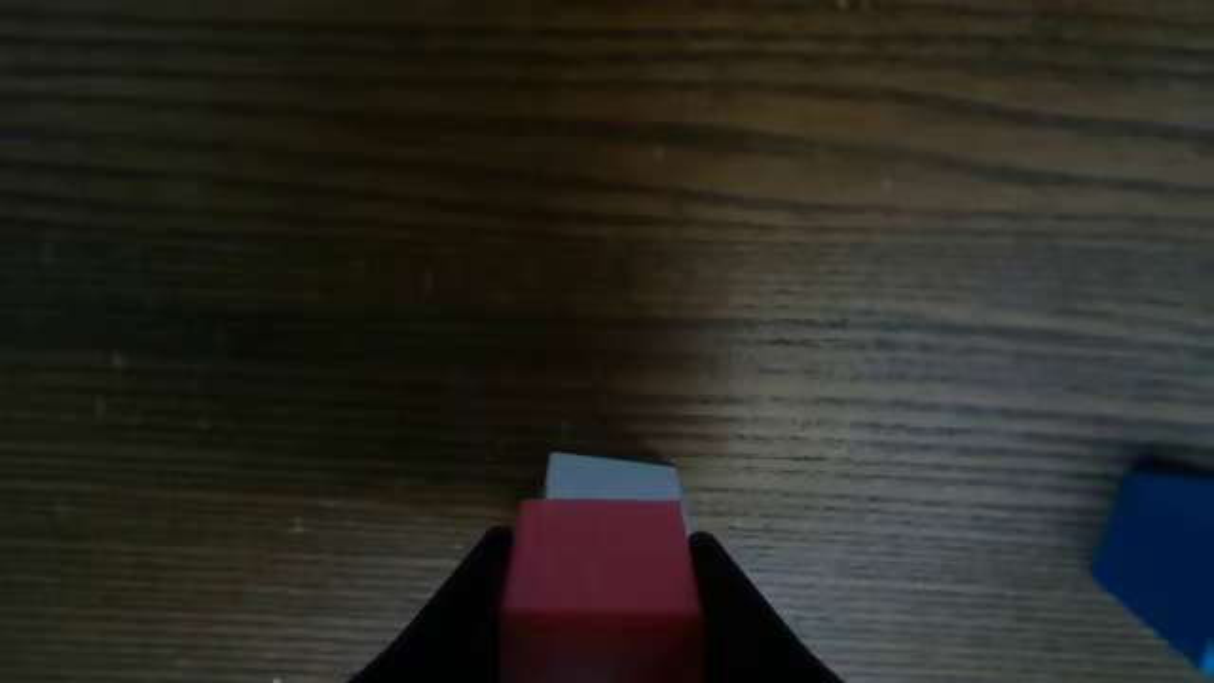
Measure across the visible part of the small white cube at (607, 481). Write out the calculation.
Real span: about 2.7 cm
Opposite edges: (549, 468), (681, 499)
Apparent span = sqrt((681 - 549)^2 + (499 - 468)^2) = 136 px
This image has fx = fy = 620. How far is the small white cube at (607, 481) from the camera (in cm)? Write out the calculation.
Depth = focal length * real span / apparent span = 620 * 2.7 / 136 = 12.3 cm
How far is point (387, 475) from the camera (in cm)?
12.9
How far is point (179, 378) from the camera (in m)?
0.124
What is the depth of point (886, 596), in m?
0.135
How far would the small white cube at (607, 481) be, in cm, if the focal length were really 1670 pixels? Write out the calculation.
Depth = focal length * real span / apparent span = 1670 * 2.7 / 136 = 33.2 cm
